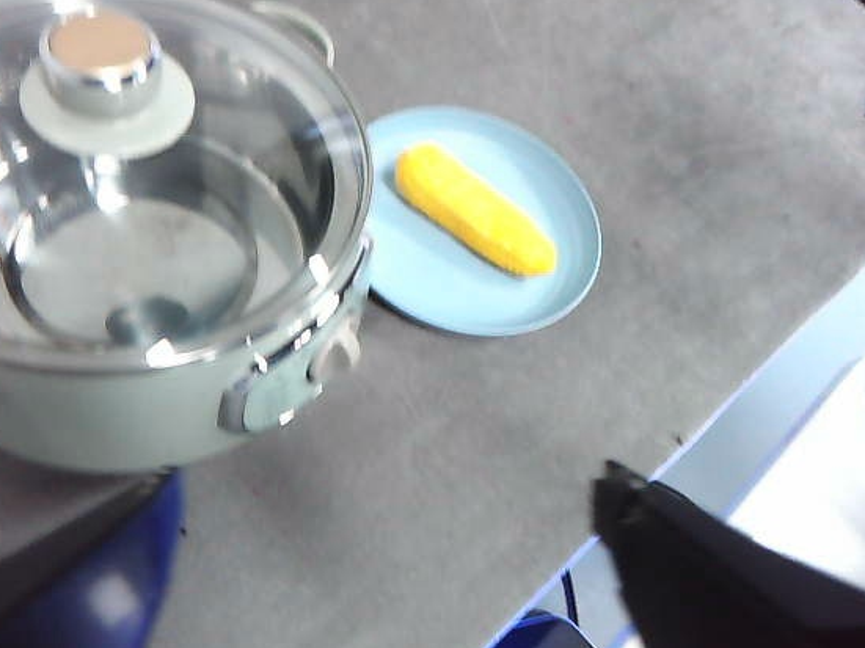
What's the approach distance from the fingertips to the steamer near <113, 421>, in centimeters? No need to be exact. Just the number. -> 17
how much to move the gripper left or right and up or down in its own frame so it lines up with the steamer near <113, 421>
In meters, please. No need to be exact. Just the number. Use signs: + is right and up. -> (-0.12, -0.07)
